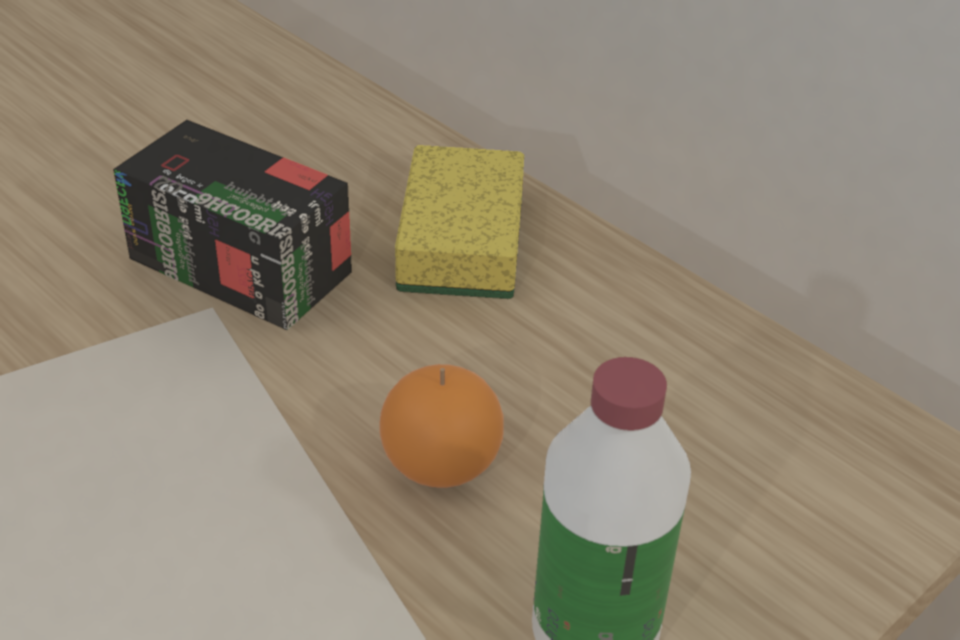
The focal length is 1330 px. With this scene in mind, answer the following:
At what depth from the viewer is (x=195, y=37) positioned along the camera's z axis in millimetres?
1061

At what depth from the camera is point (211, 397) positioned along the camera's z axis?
0.752 m

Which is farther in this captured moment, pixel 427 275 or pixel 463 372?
pixel 427 275

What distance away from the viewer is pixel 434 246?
80.5cm

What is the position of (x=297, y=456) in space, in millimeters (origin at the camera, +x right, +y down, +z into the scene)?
(-99, 74, 720)

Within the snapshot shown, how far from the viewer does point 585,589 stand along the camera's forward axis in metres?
0.579

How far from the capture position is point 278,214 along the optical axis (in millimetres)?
768

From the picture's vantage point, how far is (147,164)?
0.802 m

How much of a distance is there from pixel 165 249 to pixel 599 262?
0.274 metres

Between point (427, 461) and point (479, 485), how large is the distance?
0.048 meters

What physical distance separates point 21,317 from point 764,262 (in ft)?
1.661

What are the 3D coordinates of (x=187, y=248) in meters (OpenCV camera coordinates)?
(-0.177, -0.043, 0.804)

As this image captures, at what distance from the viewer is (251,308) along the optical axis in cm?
80.3

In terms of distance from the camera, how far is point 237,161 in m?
0.808

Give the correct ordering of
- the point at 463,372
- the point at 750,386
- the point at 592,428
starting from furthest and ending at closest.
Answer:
the point at 750,386, the point at 463,372, the point at 592,428

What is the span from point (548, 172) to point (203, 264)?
37.0 centimetres

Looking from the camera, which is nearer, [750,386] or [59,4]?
[750,386]
